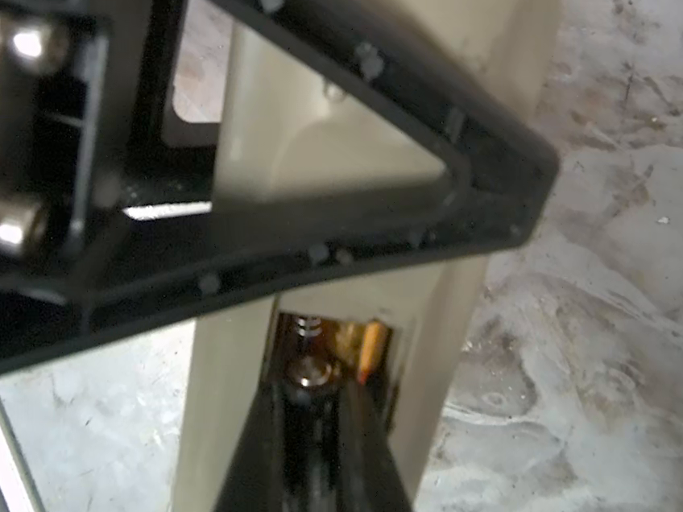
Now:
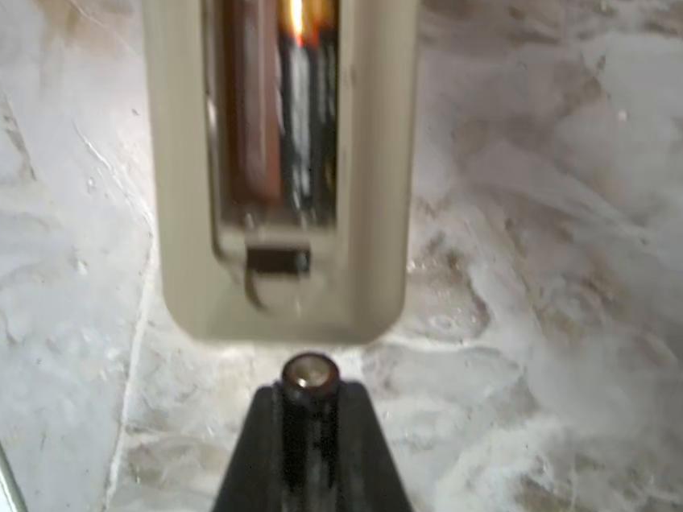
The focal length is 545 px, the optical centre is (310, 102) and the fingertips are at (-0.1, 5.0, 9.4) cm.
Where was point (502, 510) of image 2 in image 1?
out of view
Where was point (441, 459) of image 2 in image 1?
out of view
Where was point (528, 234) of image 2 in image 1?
[576, 322]
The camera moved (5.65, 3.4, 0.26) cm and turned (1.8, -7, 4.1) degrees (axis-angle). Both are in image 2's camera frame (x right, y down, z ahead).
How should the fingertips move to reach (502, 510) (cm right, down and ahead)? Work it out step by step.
In image 1: out of view, so can't triangulate
Estimated depth ≈ 18.4 cm
Right of the camera ≈ 6.6 cm
Down from the camera ≈ 13.0 cm
From the fingertips = (right, down, depth) − fingertips = (6.6, 13.0, 18.4) − (-0.1, 5.0, 9.4) = (6.7, 8.0, 9.0) cm
Would the fingertips close on that exact spot? no
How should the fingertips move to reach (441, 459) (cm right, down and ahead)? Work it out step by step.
In image 1: out of view, so can't triangulate
Estimated depth ≈ 18.9 cm
Right of the camera ≈ 4.6 cm
Down from the camera ≈ 11.6 cm
From the fingertips = (right, down, depth) − fingertips = (4.6, 11.6, 18.9) − (-0.1, 5.0, 9.4) = (4.7, 6.6, 9.5) cm
Would the fingertips close on that exact spot? no
